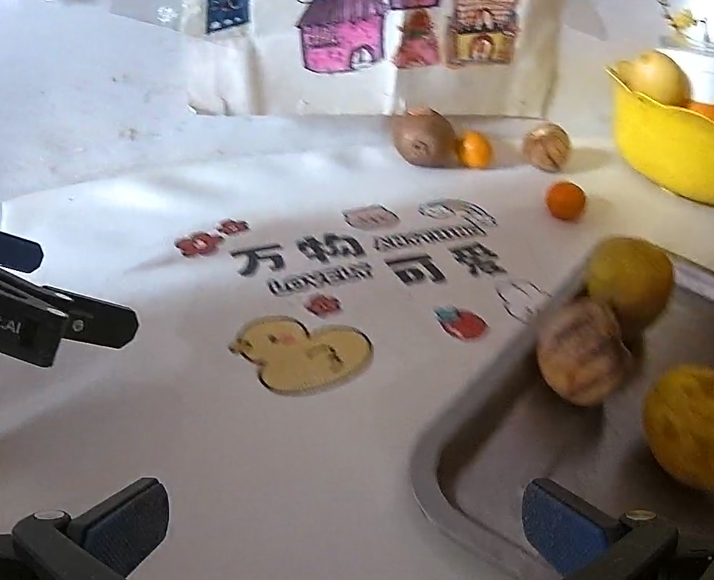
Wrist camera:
How far back from the lens is point (196, 8), in metres? Answer in a sentence.
Answer:
Point (196, 8) appears at a camera distance of 0.387m.
Guess how far point (482, 93) is from the lens. Answer in metres. Answer in a sentence.
Answer:
The distance from the camera to point (482, 93) comes out to 0.519m.
What distance is point (230, 338) from the camera at, in metres? Answer in a sentence.
Answer:
In this image, the depth of point (230, 338) is roughly 0.285m.
